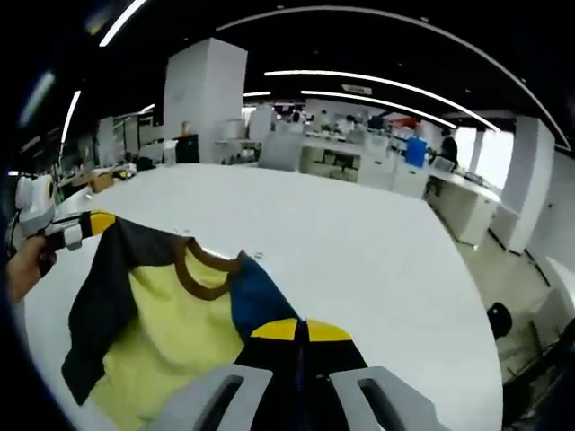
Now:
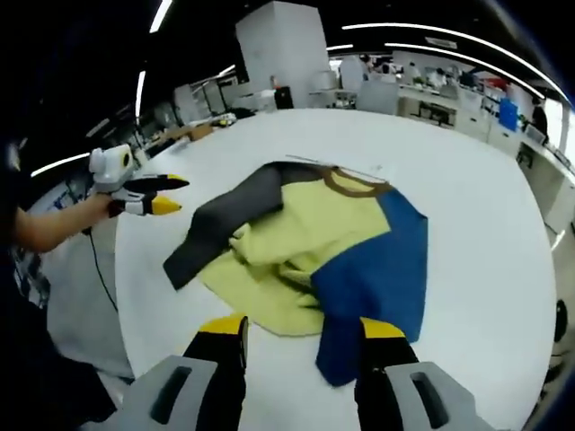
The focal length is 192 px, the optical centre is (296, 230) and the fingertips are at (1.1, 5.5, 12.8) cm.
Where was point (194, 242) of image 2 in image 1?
[77, 355]
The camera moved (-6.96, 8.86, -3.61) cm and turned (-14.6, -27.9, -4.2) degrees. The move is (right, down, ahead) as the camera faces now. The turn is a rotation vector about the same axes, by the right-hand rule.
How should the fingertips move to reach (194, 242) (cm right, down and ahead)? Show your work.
Same point in image 1: (77, 355)
Lens distortion: too large to triangulate
Depth ≈ 30.3 cm
Right of the camera ≈ -18.1 cm
Down from the camera ≈ 2.2 cm
From the fingertips = (right, down, depth) − fingertips = (-18.1, 2.2, 30.3) − (1.1, 5.5, 12.8) = (-19.2, -3.3, 17.5) cm
Would the fingertips close on that exact spot? no
